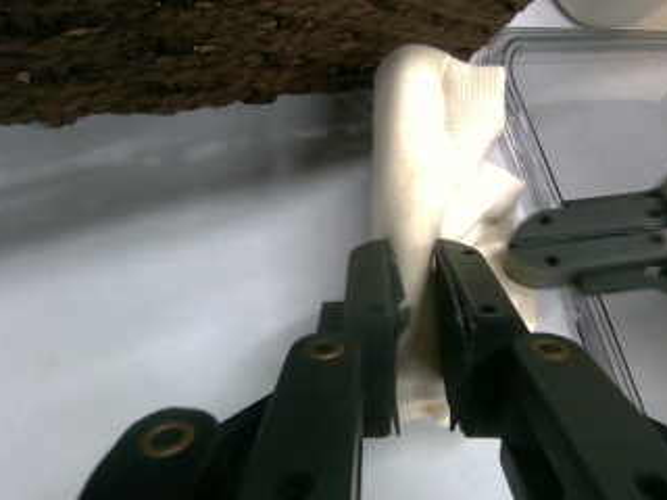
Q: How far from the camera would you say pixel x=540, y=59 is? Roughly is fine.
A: 20 centimeters.
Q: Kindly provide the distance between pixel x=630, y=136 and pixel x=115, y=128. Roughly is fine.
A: 23 centimeters.
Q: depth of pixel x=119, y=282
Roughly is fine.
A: 12 centimeters.
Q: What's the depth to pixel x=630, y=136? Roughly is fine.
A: 22 centimeters.
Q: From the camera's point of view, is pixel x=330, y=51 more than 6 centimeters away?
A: Yes.
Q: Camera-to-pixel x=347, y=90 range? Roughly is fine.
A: 15 centimeters.
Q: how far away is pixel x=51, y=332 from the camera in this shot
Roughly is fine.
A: 11 centimeters.
